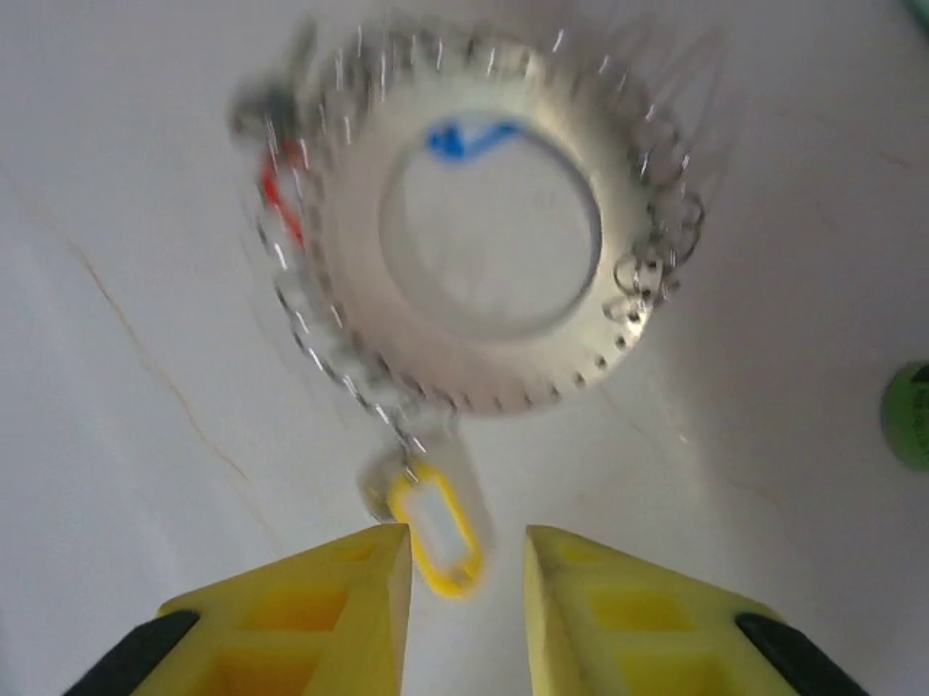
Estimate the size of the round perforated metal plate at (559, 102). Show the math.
Actual size ~ 13.6 cm
Edges: (452, 64), (508, 410)
Size in the image = sqrt((508 - 452)**2 + (410 - 64)**2) = 351 px
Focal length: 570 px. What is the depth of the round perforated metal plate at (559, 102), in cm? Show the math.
Depth = focal length * actual size / size in the image = 570 * 13.6 / 351 = 22.1 cm
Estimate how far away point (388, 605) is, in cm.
7.0
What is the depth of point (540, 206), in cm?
22.3
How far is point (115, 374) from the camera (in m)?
0.190
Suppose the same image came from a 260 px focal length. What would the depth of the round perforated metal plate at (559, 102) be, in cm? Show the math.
Depth = focal length * actual size / size in the image = 260 * 13.6 / 351 = 10.1 cm
